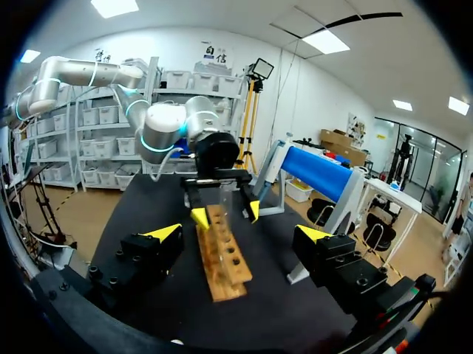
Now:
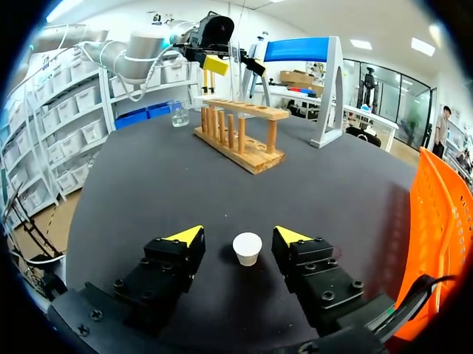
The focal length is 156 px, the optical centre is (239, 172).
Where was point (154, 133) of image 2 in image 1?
[166, 208]
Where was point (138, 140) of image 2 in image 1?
[151, 211]
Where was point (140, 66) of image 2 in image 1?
[154, 155]
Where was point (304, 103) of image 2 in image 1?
hidden
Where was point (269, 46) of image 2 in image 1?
[289, 153]
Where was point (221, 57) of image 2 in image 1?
[223, 182]
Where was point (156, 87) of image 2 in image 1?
hidden
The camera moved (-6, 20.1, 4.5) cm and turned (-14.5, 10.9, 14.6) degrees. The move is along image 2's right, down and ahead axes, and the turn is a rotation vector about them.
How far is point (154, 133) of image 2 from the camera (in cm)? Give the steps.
Match in image 1: (166, 208)
Lens distortion: too large to triangulate
Estimated depth ~ 42.3 cm
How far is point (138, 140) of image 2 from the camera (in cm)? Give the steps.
Match in image 1: (151, 211)
Lens distortion: too large to triangulate
Estimated depth ~ 38.5 cm
